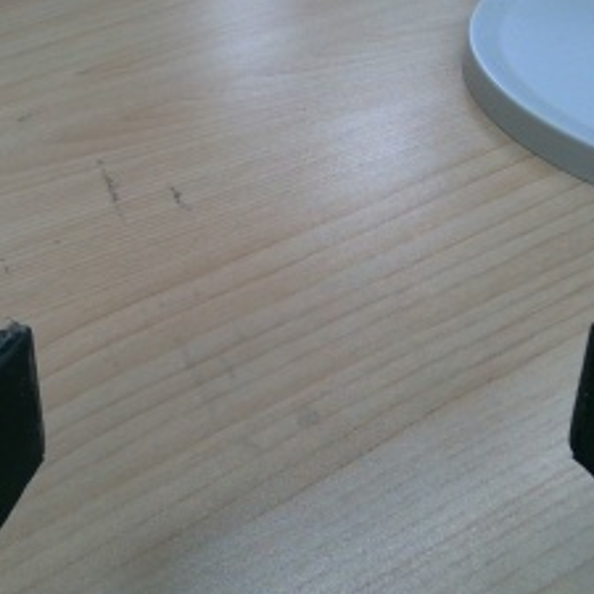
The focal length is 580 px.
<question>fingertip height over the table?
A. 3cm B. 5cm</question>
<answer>A.</answer>
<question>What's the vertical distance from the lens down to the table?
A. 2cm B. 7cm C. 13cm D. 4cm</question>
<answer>C.</answer>
